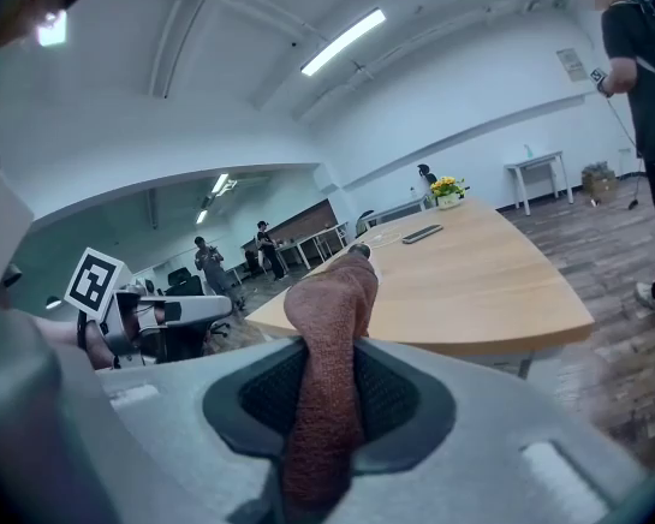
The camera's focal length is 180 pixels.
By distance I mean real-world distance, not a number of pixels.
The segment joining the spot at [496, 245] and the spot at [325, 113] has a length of 13.2 ft.
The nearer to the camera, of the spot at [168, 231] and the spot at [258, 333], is the spot at [258, 333].
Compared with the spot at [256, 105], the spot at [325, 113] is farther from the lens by 2.3 ft.
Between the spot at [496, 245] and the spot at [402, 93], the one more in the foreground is the spot at [496, 245].
